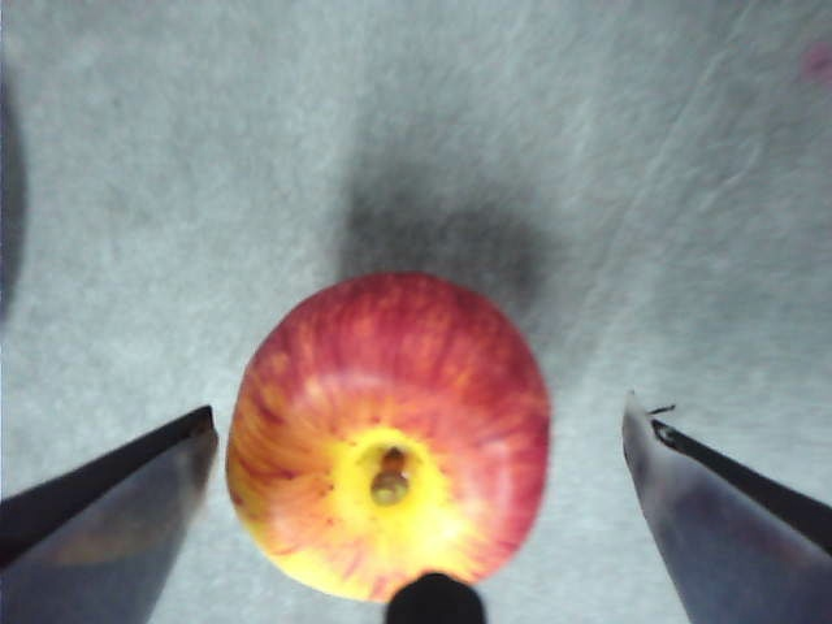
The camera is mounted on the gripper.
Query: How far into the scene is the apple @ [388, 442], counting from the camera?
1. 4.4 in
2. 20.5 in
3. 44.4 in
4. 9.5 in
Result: 1. 4.4 in
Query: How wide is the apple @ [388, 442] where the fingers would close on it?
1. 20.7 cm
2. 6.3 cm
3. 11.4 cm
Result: 2. 6.3 cm
